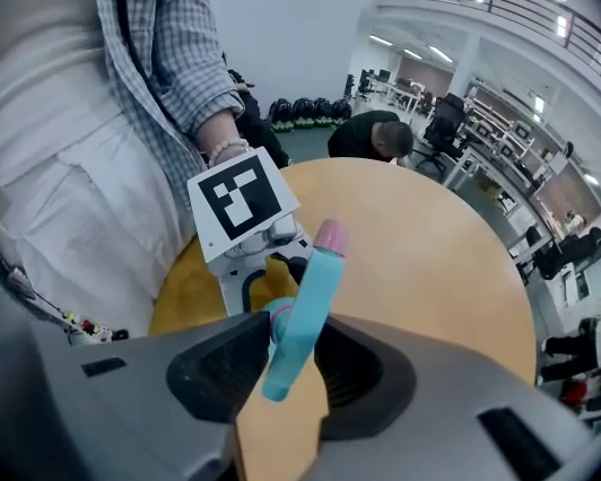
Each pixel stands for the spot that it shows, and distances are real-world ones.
The spot at pixel (347, 108) and the spot at pixel (334, 86) are 0.39 m apart.
The distance of the spot at pixel (349, 162) from the spot at pixel (398, 358) is about 0.52 m.
Comparing how far the spot at pixel (285, 143) and the spot at pixel (398, 358) are from the camera, the nearer is the spot at pixel (398, 358).
